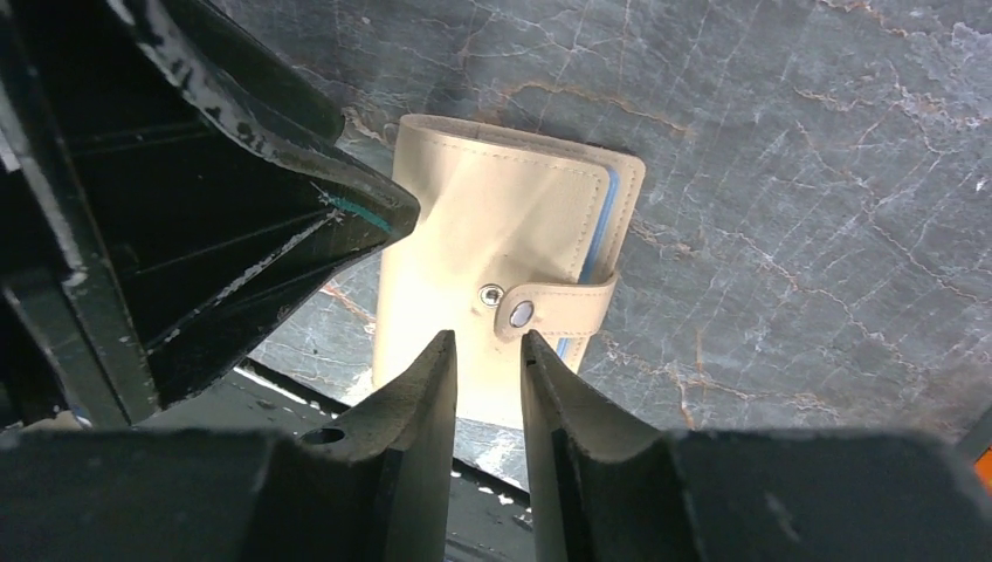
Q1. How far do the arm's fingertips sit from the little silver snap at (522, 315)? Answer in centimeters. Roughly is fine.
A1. 2 cm

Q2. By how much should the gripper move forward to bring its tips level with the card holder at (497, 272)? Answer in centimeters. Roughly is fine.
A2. 3 cm

